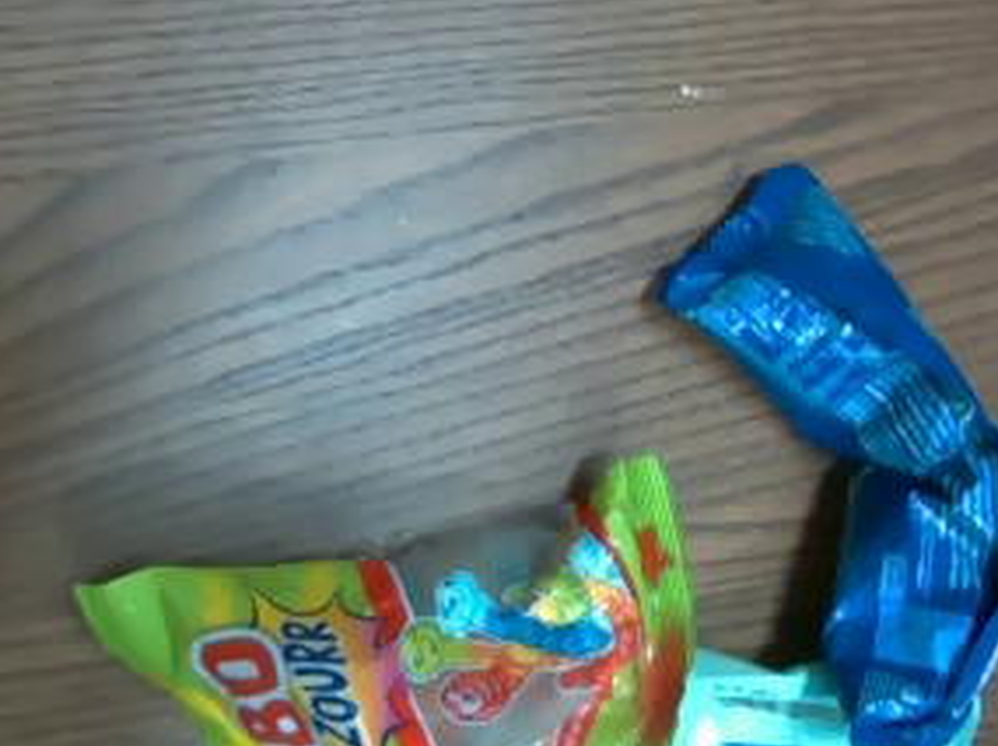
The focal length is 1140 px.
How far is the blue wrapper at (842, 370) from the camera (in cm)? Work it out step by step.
Real size ≈ 16.0 cm
Opposite edges: (760, 180), (980, 688)
Apparent size = √((980 − 760)² + (688 − 180)²) = 554 px
Distance from the camera = focal length × real size / apparent size = 1140 × 16.0 / 554 = 32.9 cm
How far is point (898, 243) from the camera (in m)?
0.358
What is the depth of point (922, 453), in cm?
32.3
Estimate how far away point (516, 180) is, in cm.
33.2
